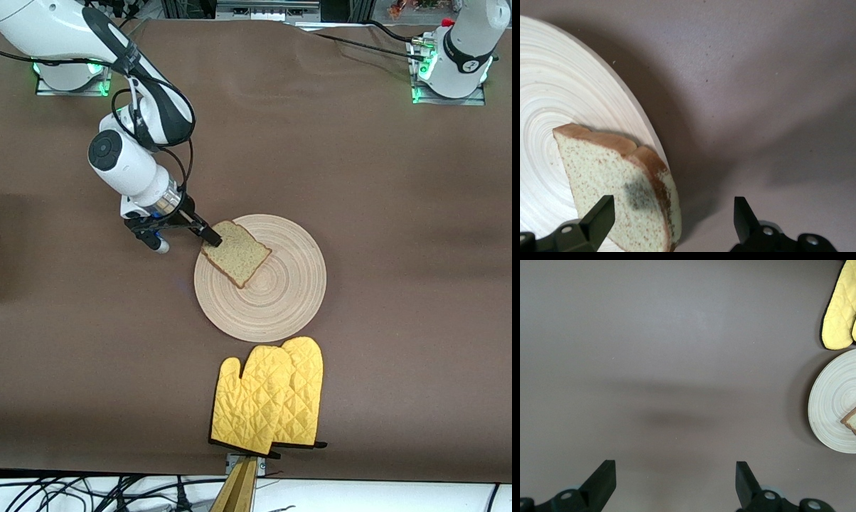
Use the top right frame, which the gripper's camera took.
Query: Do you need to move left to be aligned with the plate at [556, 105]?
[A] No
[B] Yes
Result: [B]
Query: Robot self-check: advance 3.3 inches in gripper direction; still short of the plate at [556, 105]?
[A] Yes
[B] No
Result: [B]
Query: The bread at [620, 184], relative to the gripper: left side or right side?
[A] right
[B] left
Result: [B]
